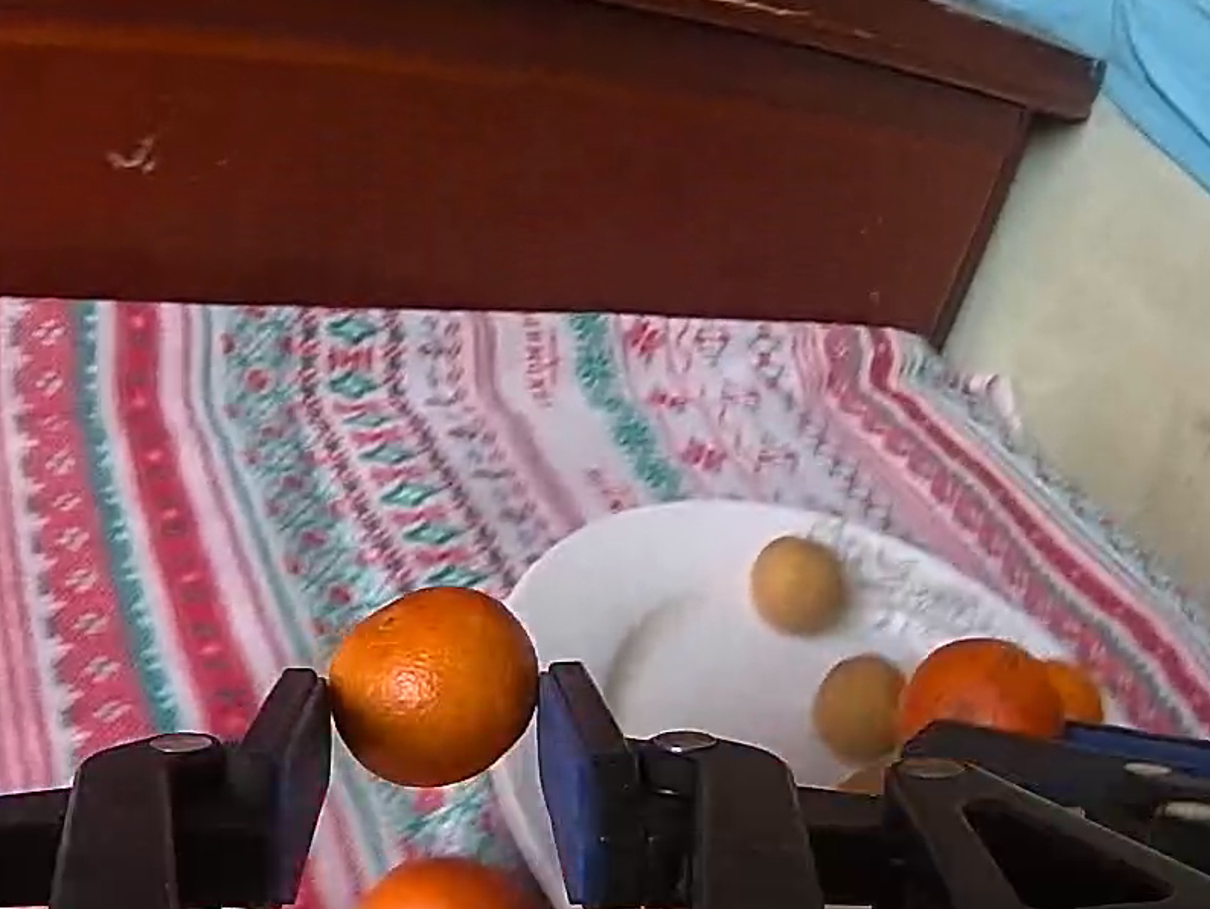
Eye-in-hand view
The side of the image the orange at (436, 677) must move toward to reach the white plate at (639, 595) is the right.
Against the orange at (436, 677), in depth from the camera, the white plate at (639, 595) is farther.
